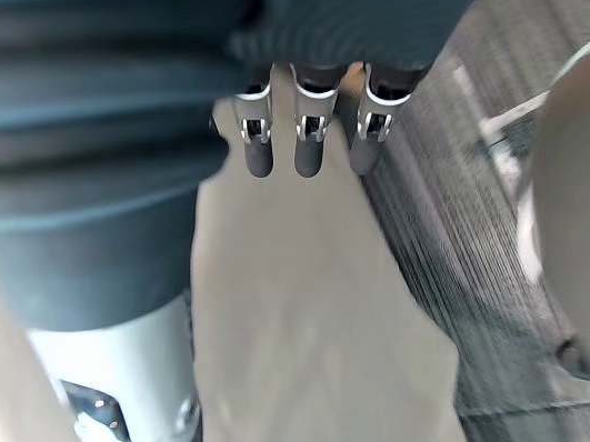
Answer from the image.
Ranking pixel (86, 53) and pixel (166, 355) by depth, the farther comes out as pixel (166, 355).
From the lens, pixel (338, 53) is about 7.1 cm away.
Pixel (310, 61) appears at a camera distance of 7.2 cm.
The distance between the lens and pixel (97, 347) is 6.7 cm.
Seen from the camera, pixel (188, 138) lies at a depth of 6.2 cm.
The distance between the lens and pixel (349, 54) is 7.3 cm.
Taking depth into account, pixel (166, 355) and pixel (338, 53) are 7.6 cm apart.
